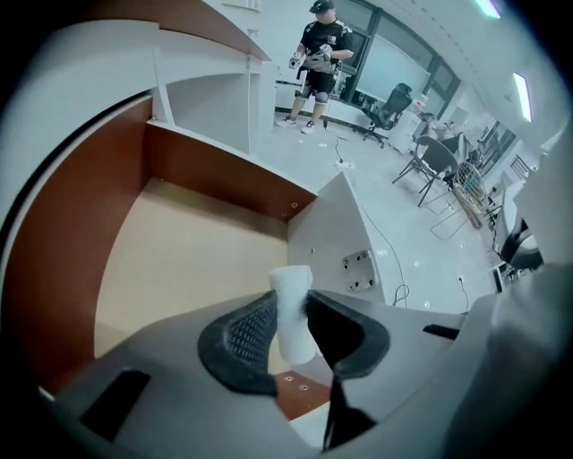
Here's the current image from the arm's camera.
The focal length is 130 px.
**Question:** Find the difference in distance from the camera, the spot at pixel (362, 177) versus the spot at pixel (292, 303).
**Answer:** 1.12 m more distance.

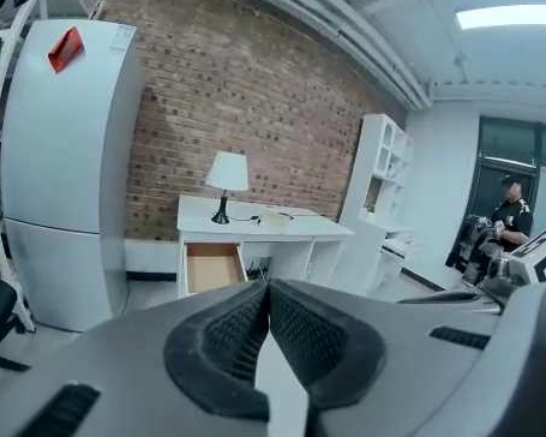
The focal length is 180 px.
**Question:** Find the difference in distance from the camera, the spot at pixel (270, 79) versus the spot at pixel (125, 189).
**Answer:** 0.27 m more distance.

